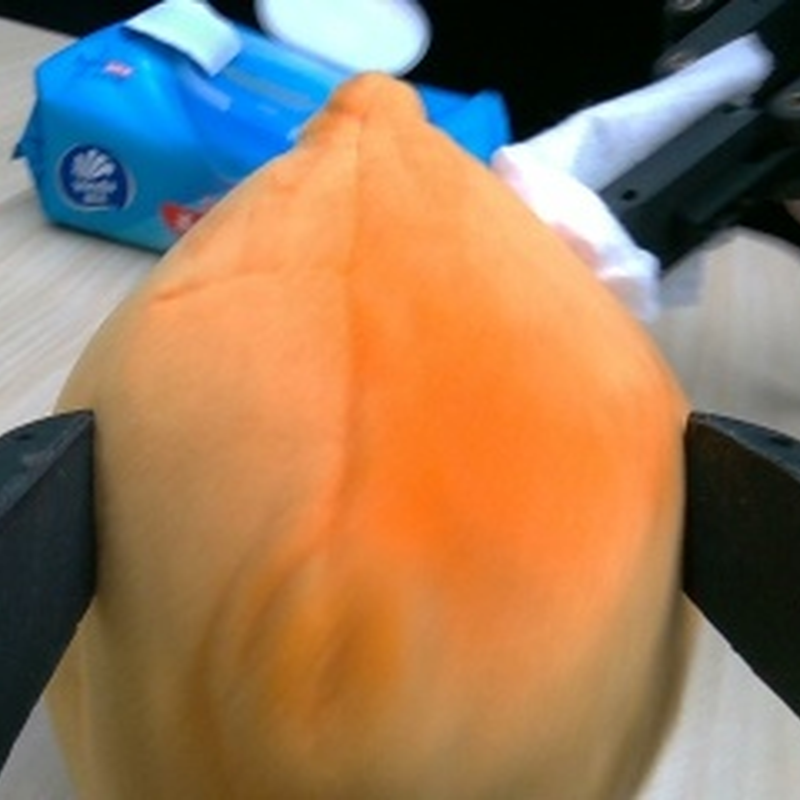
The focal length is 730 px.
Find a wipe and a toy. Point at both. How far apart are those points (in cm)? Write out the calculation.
Wipe: at (598, 185), depth ≈ 13.5 cm
Toy: at (385, 465), depth ≈ 7.7 cm
Gap in the image plane ≈ 6.5 cm
Depth gap = 13.5 − 7.7 = 5.8 cm
Straight-line distance = √(gap in the image plane² + depth gap²) = √(6.5² + 5.8²) = 8.7 cm
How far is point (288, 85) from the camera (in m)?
0.32
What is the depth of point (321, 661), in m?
0.07
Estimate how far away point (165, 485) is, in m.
0.08
